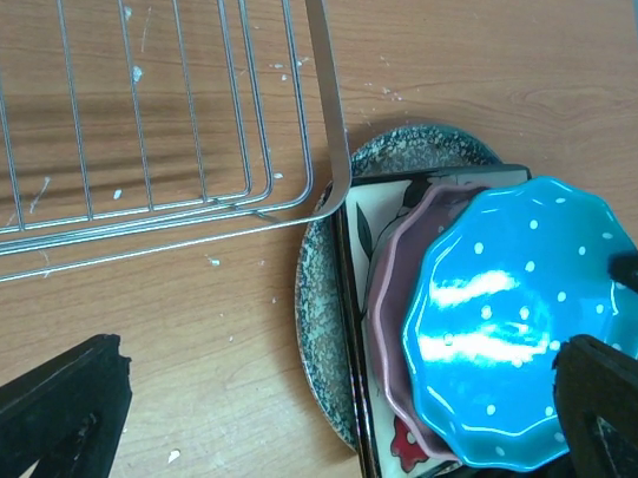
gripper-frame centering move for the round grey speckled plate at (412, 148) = Right by 57 mm, down by 50 mm
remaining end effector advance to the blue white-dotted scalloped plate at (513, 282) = 194 mm
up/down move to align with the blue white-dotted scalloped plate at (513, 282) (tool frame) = Down by 116 mm
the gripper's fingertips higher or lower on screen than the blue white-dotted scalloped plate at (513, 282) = Lower
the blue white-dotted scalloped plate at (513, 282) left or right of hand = Right
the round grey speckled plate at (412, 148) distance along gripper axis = 285 mm
